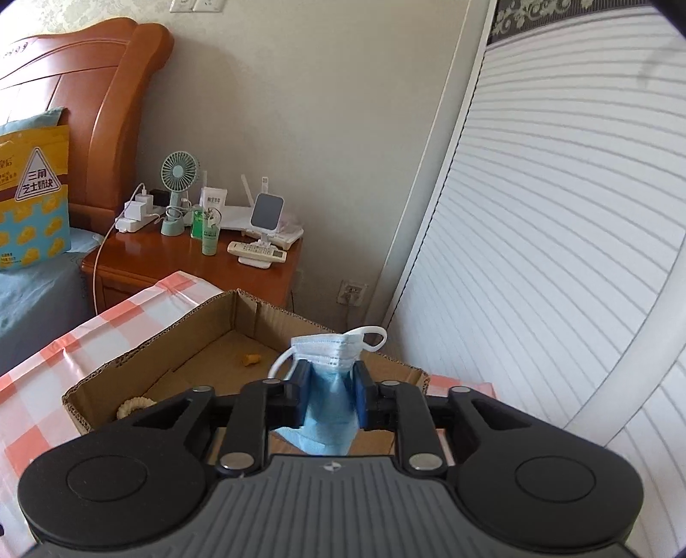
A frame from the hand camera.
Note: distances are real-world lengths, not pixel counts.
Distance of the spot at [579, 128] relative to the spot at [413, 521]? 0.511 meters
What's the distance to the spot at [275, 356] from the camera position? 0.387 meters
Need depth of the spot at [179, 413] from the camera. 0.076 meters
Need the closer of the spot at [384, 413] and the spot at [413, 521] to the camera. The spot at [413, 521]
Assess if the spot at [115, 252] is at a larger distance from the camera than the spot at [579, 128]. Yes
